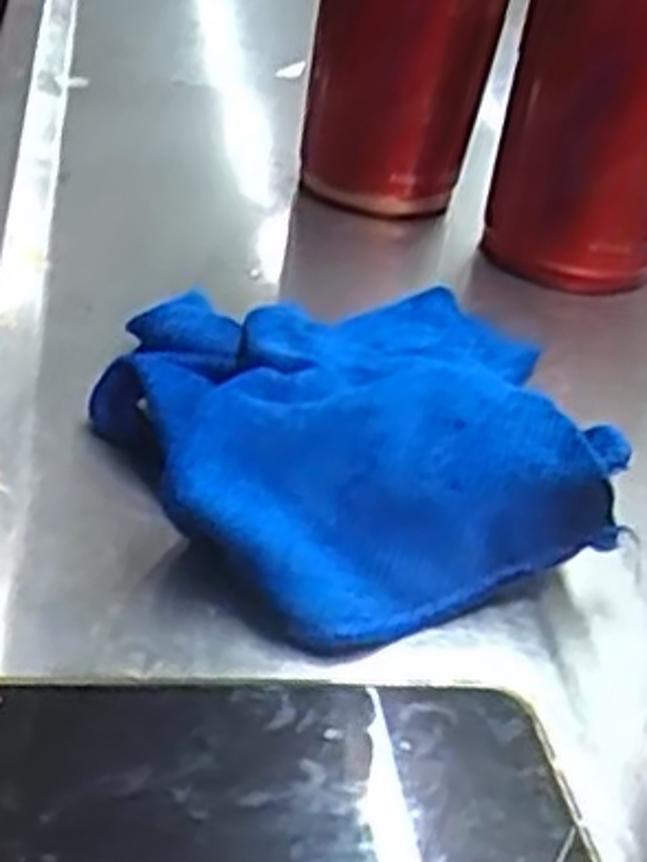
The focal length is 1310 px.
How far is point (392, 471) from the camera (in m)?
0.410
